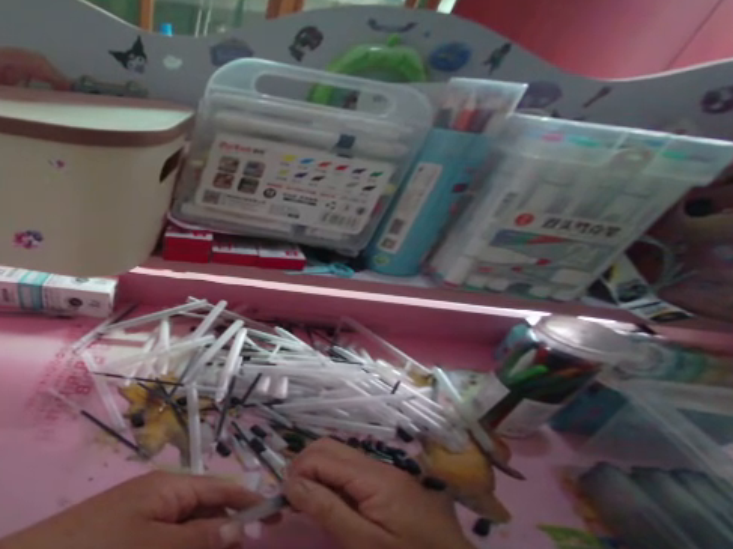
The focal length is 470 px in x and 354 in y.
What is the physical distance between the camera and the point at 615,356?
452 millimetres

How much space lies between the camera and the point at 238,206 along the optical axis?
0.365 meters

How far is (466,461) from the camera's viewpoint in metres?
0.429

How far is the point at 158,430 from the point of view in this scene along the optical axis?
33.7 cm

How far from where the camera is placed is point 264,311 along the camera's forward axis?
0.544 metres

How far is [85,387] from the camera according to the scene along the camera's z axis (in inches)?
13.83

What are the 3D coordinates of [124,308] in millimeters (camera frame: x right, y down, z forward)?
(-268, 51, 485)

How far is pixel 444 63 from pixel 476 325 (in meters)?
0.456

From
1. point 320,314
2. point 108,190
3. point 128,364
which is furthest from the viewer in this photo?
point 320,314

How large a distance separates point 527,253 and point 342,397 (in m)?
0.206

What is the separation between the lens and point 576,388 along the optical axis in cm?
45.6

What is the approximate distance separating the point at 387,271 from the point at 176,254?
0.590ft

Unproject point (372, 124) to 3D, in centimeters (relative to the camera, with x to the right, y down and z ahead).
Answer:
(0.1, -14.3, 36.9)

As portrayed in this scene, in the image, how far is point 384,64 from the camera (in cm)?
39.2

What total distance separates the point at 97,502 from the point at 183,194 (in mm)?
289

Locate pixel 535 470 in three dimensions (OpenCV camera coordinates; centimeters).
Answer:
(12.8, 21.3, 44.9)

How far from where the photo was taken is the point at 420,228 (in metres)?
0.415

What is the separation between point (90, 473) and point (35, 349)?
182mm

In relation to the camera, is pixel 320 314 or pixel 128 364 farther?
pixel 320 314

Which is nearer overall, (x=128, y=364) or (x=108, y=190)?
(x=108, y=190)

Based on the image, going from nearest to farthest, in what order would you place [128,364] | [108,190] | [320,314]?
[108,190] → [128,364] → [320,314]

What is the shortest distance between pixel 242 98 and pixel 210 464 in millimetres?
357
